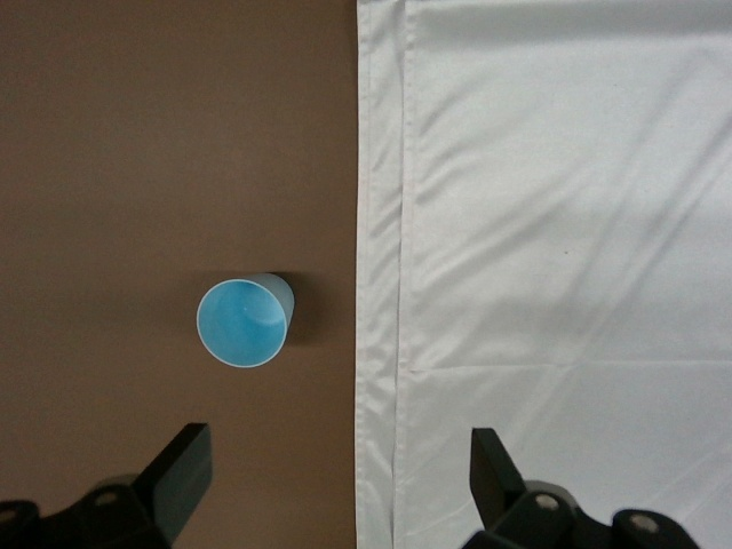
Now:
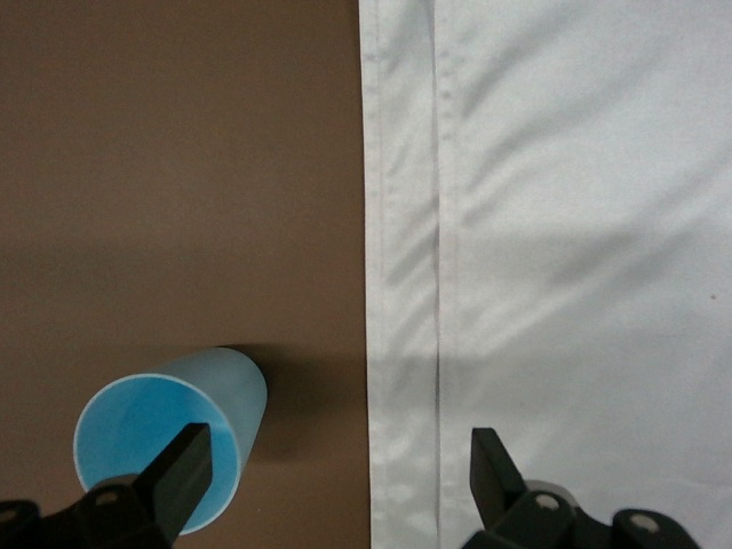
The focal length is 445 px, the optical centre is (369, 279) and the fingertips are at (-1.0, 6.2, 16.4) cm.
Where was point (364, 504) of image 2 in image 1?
[351, 371]
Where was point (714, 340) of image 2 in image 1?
[565, 278]
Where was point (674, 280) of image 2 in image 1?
[542, 241]
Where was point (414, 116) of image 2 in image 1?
[390, 134]
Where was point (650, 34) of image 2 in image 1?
[534, 91]
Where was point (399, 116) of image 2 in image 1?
[381, 134]
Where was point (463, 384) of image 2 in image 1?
[414, 300]
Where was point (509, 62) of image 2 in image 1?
[449, 104]
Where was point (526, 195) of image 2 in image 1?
[456, 186]
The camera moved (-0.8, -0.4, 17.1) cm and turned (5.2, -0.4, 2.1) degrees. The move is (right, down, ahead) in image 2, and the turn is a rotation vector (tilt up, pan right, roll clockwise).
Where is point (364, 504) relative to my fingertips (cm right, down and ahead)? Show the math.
Same point in image 1: (351, 371)
Lens distortion: small
With the camera's turn undone = (351, 371) rotated by (-5.2, 0.4, -2.1) degrees = (358, 415)
Parallax in y = 415 - 504 = -89 px
Pixels from centre = 415 - 279 = 136 px
Depth = (focal length × move down - pixels from centre × move ahead) / parallax = (445 × (-0.4) - 136 × 17.1) / (-89) = (-178 - 2325.6) / (-89) = -2503.6 / (-89) = 28.1 cm
Right of the camera = (x - centre x) × depth / focal length = (364 - 369) × 28.1 / 445 = -0.3 cm
Down from the camera = (y - centre y) × depth / focal length = (504 - 279) × 28.1 / 445 = 14.2 cm
Offset = (right, down, depth) - fingertips = (-0.3, 14.2, 28.1) - (-1.0, 6.2, 16.4) = (0.7, 8.0, 11.7) cm
If I closed now, would that point be between the fingertips? no
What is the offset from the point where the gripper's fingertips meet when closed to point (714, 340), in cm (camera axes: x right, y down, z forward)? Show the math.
Same point in image 1: (565, 278)
Lens distortion: small
With the camera's turn undone = (565, 278) rotated by (-5.2, 0.4, -2.1) degrees = (570, 311)
Parallax in x = 570 - 714 = -144 px
Pixels from centre = 570 - 369 = 201 px
Depth = (focal length × move right - pixels from centre × move ahead) / parallax = (445 × (-0.8) - 201 × 17.1) / (-144) = (-356 - 3437.1) / (-144) = -3793.1 / (-144) = 26.3 cm
Right of the camera ≈ 20.6 cm
Down from the camera ≈ 3.7 cm
Offset = (right, down, depth) - fingertips = (20.6, 3.7, 26.3) - (-1.0, 6.2, 16.4) = (21.6, -2.5, 9.9) cm
If I closed now, would that point be between the fingertips? no
